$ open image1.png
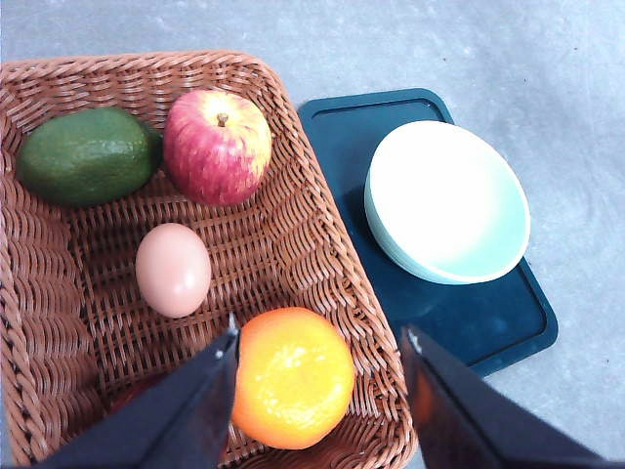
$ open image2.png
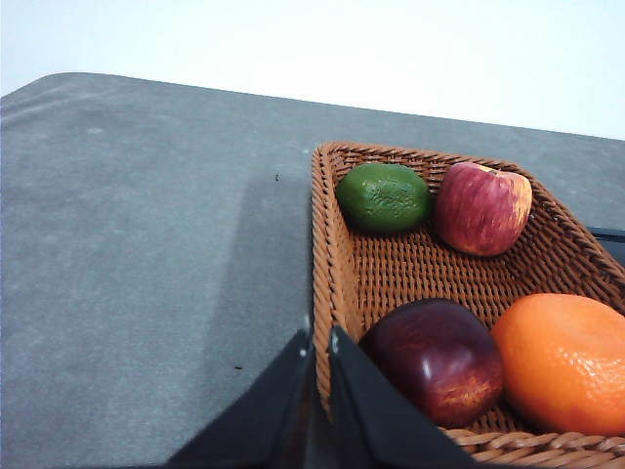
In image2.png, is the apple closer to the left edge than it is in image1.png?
no
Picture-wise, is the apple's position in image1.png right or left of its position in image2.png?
left
